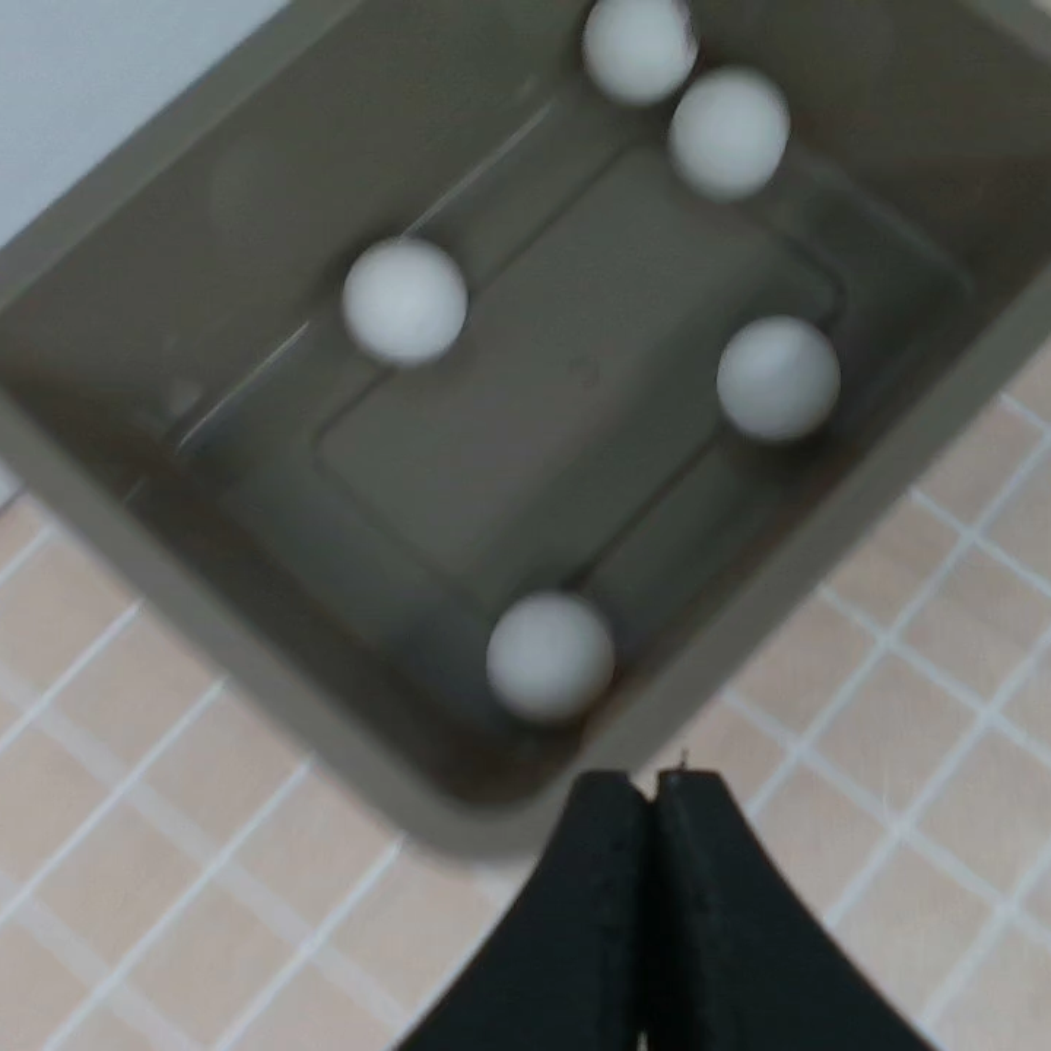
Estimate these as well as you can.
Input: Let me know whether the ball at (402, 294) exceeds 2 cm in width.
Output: yes
